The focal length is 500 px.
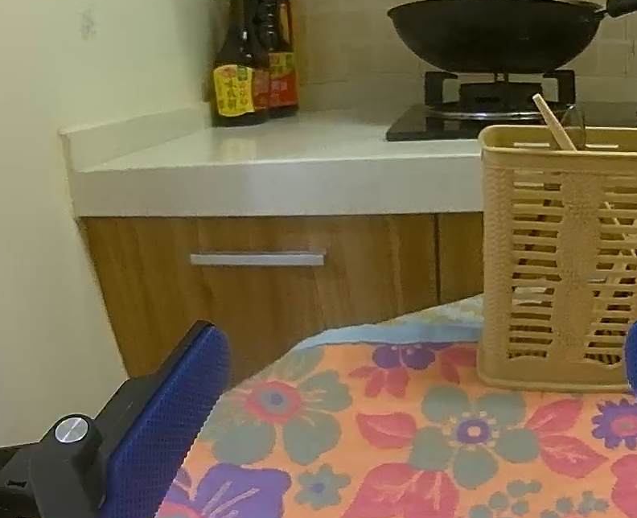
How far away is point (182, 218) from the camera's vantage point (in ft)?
1.607

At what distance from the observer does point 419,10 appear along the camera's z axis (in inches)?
21.74

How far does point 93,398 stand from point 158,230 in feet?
0.743

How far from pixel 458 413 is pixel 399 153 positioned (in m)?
0.243

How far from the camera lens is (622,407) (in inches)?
9.17

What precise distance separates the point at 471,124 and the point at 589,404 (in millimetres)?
402

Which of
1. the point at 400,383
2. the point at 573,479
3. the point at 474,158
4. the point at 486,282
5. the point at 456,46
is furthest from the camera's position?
the point at 456,46

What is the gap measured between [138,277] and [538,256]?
0.439 m

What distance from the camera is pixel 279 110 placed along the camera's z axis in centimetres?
86.6

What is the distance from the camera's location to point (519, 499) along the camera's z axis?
19.7 centimetres

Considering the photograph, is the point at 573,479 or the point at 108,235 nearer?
the point at 573,479

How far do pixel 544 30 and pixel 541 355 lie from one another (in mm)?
444

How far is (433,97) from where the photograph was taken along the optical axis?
0.687m

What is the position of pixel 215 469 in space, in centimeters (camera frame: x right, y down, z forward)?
(-5.8, 11.1, 24.1)

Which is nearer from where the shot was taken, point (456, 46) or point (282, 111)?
point (456, 46)

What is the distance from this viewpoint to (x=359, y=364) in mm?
318

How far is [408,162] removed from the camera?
0.403 meters

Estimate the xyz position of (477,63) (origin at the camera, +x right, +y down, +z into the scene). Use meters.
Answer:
(0.202, -0.255, 0.584)

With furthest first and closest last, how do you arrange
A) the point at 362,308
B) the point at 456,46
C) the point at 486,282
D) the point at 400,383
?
the point at 456,46 > the point at 362,308 > the point at 400,383 > the point at 486,282

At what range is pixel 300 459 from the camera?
245 millimetres

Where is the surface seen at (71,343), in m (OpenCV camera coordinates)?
(-0.284, 0.103, 0.510)

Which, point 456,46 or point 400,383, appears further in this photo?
point 456,46

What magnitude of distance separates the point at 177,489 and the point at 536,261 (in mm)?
221
